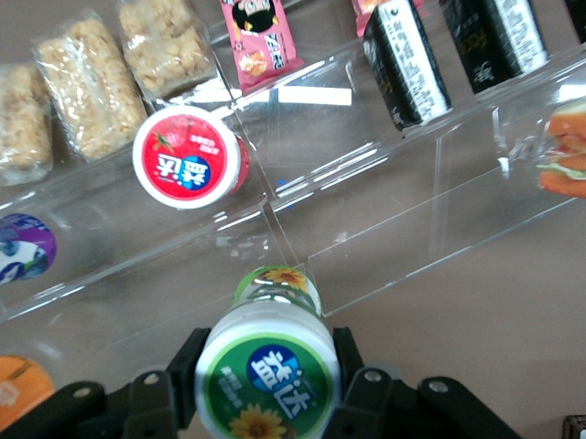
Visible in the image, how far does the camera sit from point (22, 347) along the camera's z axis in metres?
0.37

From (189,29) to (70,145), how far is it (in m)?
0.16

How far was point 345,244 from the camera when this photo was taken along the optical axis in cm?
36.4

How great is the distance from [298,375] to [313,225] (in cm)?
24.5

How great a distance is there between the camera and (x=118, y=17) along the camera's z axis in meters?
0.33

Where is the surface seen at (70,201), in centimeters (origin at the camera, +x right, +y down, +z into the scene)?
(-22.7, -1.8, 35.0)

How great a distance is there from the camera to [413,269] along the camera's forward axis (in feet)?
1.21

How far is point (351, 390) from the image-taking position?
9.8 cm

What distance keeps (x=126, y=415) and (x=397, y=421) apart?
0.07 m

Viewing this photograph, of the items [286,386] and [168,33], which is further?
[168,33]

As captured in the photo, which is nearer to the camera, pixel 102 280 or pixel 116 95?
pixel 116 95

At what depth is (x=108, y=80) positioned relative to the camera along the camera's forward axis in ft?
0.97

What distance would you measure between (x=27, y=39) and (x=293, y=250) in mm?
328

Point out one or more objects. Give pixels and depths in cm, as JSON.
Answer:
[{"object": "rack", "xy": [367, 230], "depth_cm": 36.3}, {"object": "gum", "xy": [271, 367], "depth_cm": 12.2}]

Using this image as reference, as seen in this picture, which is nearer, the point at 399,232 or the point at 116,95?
the point at 116,95

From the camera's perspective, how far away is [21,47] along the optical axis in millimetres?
338

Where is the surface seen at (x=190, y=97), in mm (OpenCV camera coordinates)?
(-96, -111, 317)

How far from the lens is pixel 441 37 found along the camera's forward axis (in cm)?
29.7
